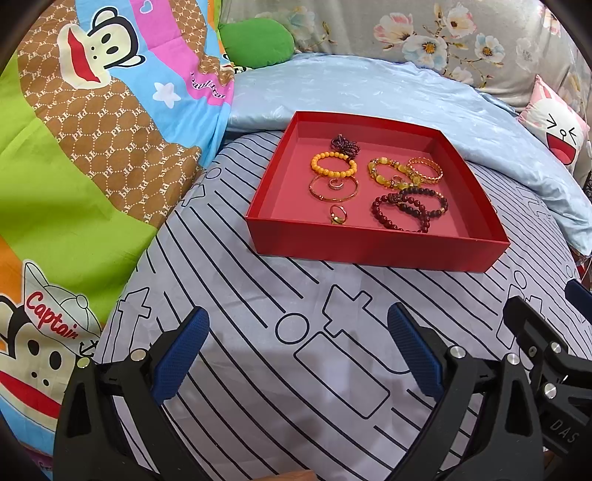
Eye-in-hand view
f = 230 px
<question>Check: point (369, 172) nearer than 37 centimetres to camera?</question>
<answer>yep</answer>
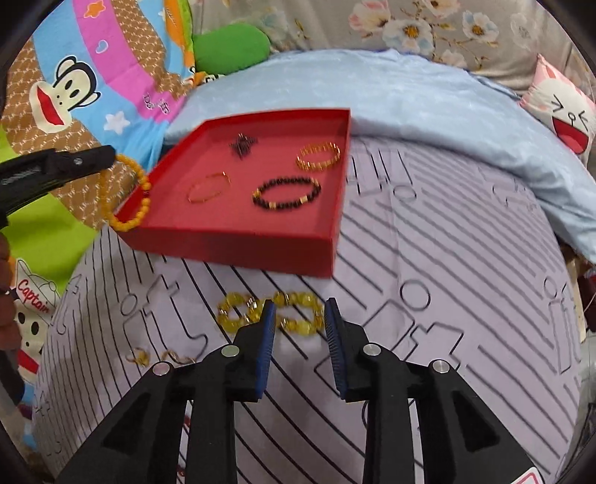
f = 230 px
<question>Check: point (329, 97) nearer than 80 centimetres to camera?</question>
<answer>yep</answer>
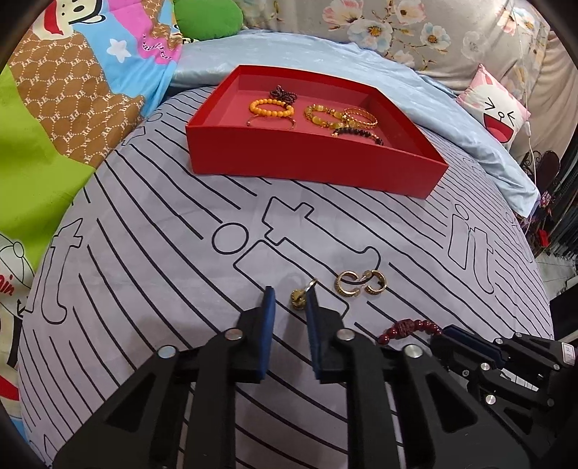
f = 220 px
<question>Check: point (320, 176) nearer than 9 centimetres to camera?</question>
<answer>nope</answer>
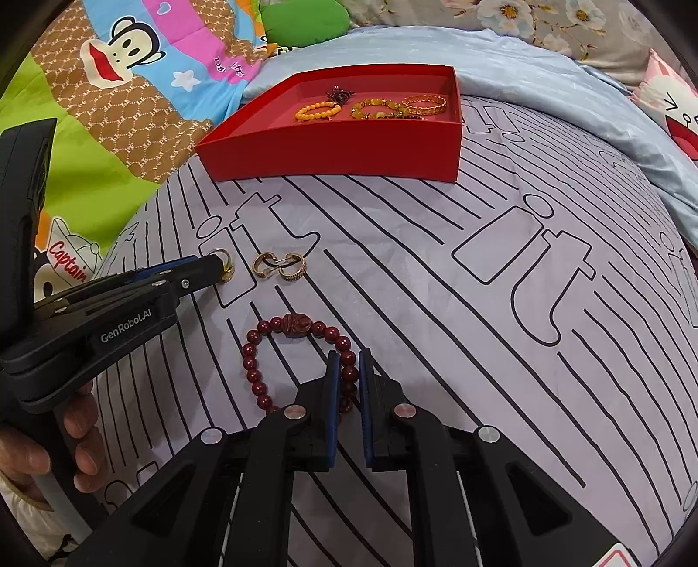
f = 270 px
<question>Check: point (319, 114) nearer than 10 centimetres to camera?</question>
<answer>nope</answer>
